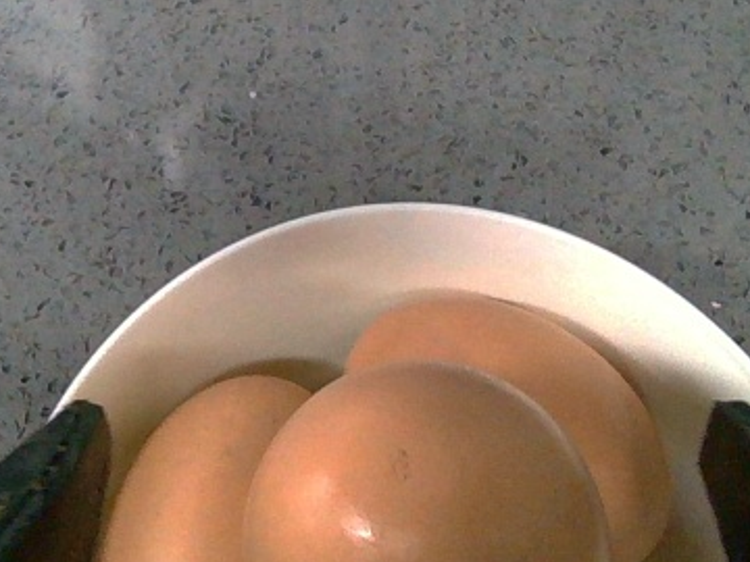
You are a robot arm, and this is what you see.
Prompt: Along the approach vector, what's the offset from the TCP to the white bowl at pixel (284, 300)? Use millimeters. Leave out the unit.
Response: 38

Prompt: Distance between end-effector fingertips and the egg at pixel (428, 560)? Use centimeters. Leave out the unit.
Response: 2.5

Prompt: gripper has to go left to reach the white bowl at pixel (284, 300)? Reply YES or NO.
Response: YES

